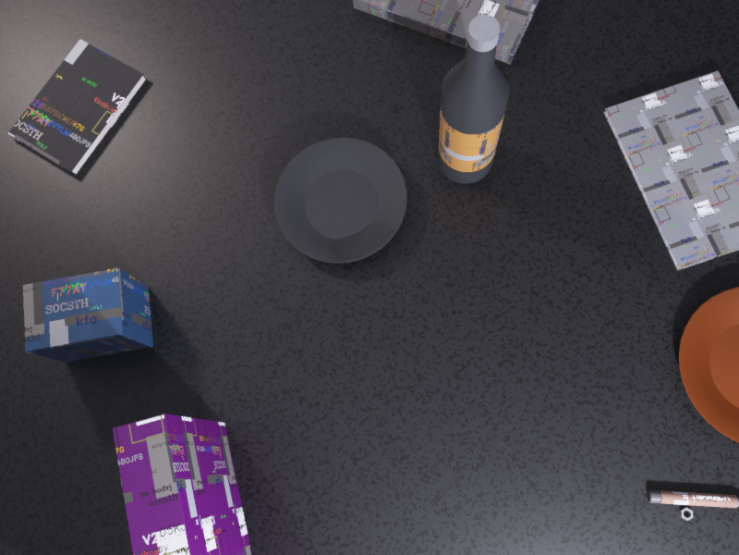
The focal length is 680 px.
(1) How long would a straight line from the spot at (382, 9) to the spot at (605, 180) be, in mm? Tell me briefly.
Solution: Just about 402 mm.
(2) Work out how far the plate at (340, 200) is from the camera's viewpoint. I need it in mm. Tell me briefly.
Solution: The depth is 945 mm.
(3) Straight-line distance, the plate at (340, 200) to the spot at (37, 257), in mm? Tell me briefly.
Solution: The distance is about 434 mm.
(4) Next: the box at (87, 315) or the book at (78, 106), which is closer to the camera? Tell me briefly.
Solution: Closer: the box
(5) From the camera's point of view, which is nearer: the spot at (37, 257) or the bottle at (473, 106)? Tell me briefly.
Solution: The closer one is the bottle at (473, 106).
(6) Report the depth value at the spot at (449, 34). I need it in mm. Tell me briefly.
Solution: 979 mm.
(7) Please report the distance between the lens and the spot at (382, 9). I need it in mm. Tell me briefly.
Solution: Its depth is about 994 mm.
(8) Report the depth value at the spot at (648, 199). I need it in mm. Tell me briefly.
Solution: The camera is 906 mm from the spot at (648, 199).
